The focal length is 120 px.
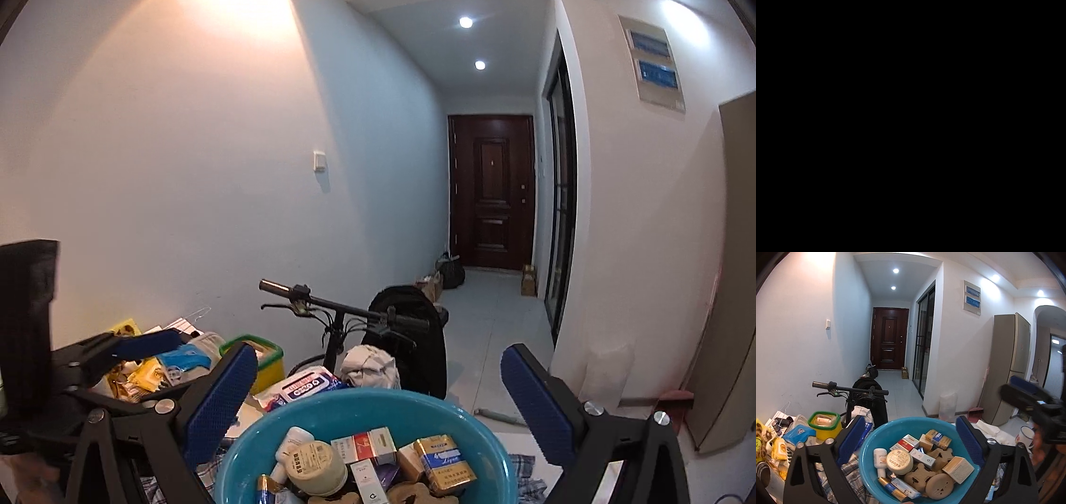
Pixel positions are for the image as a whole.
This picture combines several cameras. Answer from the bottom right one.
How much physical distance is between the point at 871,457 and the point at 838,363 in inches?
55.33

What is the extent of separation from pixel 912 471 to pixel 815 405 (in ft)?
3.168

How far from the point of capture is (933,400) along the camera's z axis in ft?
5.481

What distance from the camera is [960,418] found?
109 millimetres

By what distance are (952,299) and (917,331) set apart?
1.723m

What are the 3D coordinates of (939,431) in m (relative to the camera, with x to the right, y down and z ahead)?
(0.104, 0.179, 0.409)

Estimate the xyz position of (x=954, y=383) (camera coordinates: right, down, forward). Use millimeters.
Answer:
(625, 10, 1620)

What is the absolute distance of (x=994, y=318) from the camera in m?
1.327

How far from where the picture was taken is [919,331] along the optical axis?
8.994 ft

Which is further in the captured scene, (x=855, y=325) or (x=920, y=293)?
(x=920, y=293)

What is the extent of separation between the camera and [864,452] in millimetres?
263

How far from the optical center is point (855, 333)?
189.0 centimetres

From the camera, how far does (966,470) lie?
8.89 inches

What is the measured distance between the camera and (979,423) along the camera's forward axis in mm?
539

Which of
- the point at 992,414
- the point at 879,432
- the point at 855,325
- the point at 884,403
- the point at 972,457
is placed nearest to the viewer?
the point at 972,457

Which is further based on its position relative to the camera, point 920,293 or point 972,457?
point 920,293

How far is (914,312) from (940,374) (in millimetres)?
2300
